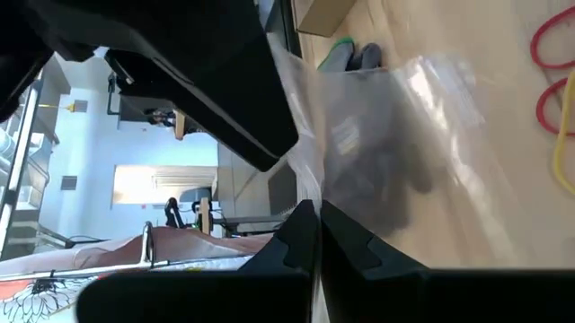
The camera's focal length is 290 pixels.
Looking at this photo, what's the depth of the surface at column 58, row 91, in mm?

4036 mm

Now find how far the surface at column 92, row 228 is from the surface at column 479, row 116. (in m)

4.706 m

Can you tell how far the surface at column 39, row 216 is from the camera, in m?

3.695 m

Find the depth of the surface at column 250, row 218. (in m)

2.497 m

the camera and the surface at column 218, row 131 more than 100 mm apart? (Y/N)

Y

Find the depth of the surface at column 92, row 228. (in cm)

388.8 cm

